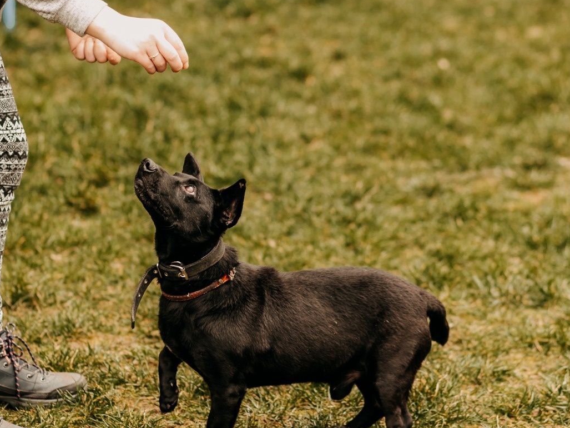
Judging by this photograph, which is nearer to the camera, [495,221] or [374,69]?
[495,221]

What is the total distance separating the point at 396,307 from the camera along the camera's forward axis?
11.3 ft

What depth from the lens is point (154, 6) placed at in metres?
8.72

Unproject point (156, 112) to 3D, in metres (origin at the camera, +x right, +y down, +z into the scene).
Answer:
(-0.91, -0.72, 6.68)

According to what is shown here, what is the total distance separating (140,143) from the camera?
20.6ft

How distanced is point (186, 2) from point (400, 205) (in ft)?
12.1

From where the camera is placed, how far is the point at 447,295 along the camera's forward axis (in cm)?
495

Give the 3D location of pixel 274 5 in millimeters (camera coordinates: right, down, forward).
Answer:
(-100, -1922, 8809)

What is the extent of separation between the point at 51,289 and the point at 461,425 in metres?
2.12

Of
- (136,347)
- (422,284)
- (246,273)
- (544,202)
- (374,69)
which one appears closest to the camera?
(246,273)

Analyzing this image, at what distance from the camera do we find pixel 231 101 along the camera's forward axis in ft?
23.1

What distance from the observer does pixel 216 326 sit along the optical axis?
3288mm

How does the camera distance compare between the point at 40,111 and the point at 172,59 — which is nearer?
the point at 172,59

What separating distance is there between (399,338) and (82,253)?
2261mm

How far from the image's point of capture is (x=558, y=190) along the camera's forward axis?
633 cm

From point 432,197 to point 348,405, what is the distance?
256cm

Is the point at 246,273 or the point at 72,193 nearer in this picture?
the point at 246,273

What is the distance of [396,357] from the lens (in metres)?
3.42

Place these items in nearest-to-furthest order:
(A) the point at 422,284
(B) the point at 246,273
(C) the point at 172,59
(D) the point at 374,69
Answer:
(C) the point at 172,59
(B) the point at 246,273
(A) the point at 422,284
(D) the point at 374,69

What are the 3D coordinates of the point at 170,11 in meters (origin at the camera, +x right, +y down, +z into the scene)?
(-1.03, -1.83, 8.58)

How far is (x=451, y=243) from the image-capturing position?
547 cm

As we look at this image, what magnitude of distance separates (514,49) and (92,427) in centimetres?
595

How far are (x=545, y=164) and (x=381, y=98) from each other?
4.48ft
